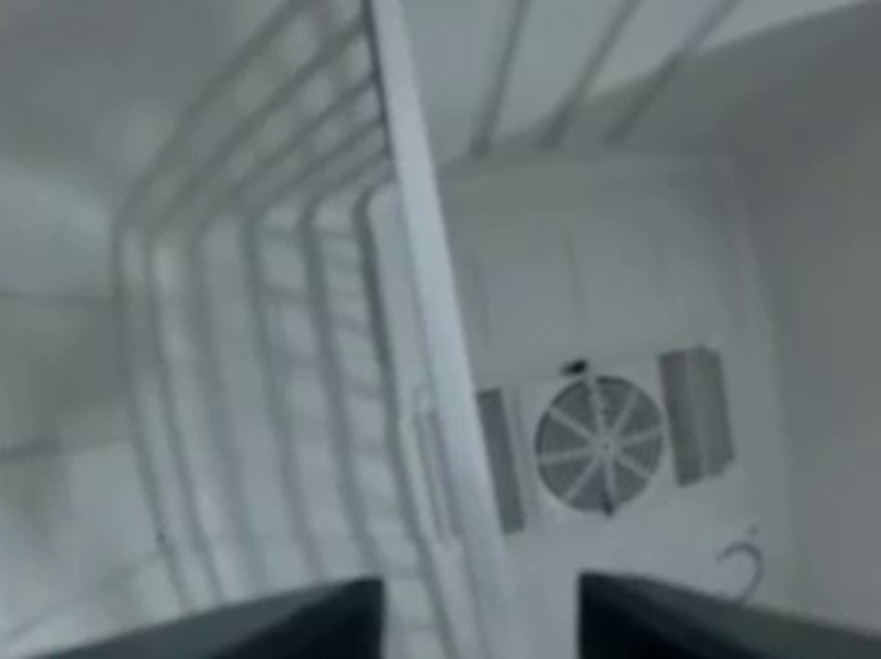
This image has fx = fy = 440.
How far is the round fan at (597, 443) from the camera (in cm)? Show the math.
Physical size: about 8.2 cm
Opposite edges: (559, 501), (636, 386)
Size in pixels = sqrt((636 - 559)^2 + (501 - 386)^2) = 138 px
Distance = focal length * physical size / size in pixels = 440 * 8.2 / 138 = 26.1 cm
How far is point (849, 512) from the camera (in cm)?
21.1
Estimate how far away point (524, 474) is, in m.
0.248
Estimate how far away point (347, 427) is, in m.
0.237
